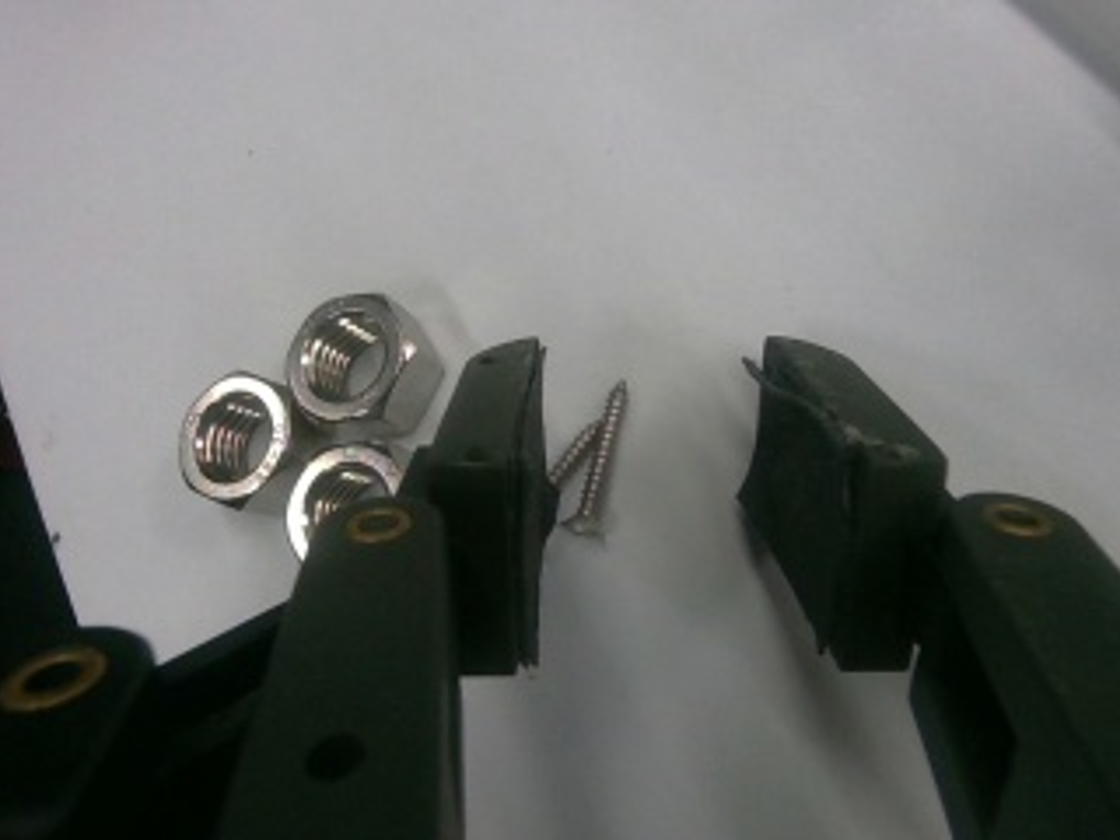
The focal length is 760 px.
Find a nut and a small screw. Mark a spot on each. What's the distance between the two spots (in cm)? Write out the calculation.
Nut: at (372, 393), depth ~ 11.2 cm
Small screw: at (586, 523), depth ~ 11.0 cm
Offset in the image plane ~ 3.7 cm
Depth offset = 11.2 - 11.0 = 0.2 cm
Total distance = sqrt(offset in the image plane**2 + depth offset**2) = sqrt(3.7**2 + 0.2**2) = 3.7 cm
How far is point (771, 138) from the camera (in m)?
0.120
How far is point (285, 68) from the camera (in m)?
0.150
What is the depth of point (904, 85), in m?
0.116
